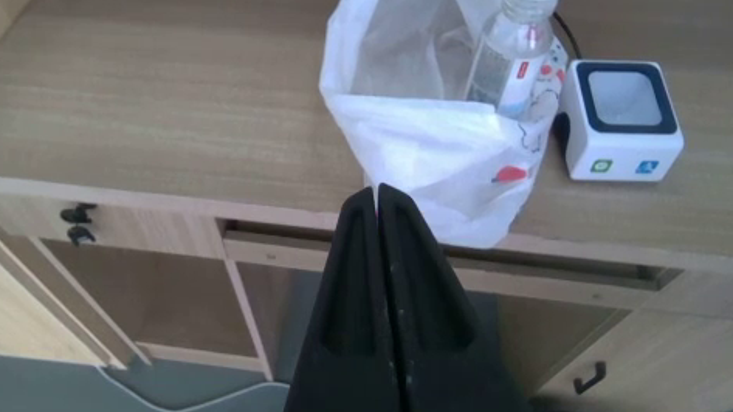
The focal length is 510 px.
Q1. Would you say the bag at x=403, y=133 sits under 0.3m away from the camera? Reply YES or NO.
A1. NO.

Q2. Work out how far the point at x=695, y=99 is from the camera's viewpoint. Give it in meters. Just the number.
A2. 0.61

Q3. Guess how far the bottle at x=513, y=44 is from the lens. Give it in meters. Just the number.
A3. 0.41

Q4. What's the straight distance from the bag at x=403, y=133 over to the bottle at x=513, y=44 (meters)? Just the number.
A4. 0.11

